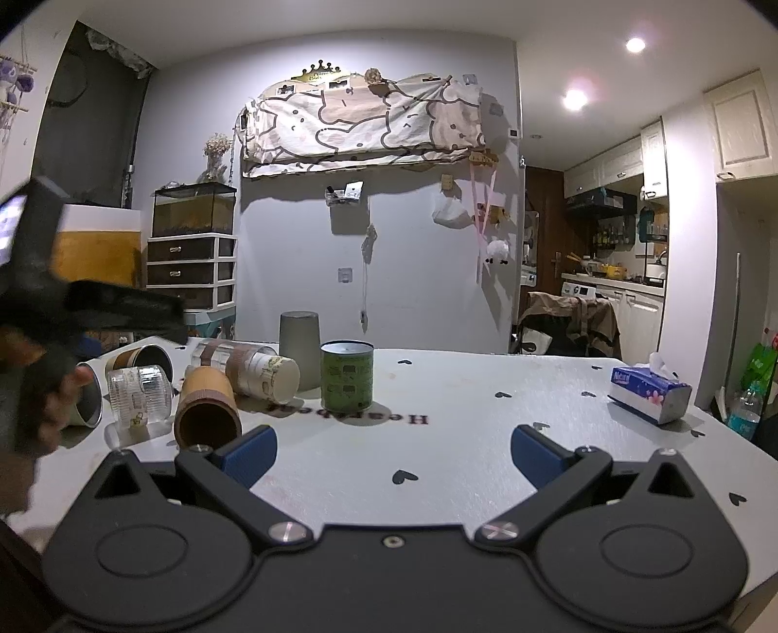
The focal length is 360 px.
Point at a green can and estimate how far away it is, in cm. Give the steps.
Location: (346, 361)
Endpoints: (321, 376), (372, 376)
Apparent size = 372 - 321 = 51 px
Physical size ≈ 6.8 cm
Depth = focal length · physical size / apparent size = 360 · 6.8 / 51 = 48.0 cm
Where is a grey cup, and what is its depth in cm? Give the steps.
Location: (298, 330)
Endpoints: (299, 311), (299, 390)
Apparent size = 390 - 311 = 79 px
Physical size ≈ 12.2 cm
Depth = focal length · physical size / apparent size = 360 · 12.2 / 79 = 55.6 cm
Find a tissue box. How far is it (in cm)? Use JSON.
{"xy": [657, 399], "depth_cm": 41.7}
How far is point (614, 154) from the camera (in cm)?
215.6
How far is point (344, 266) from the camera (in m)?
1.383
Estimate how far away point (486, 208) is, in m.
1.291
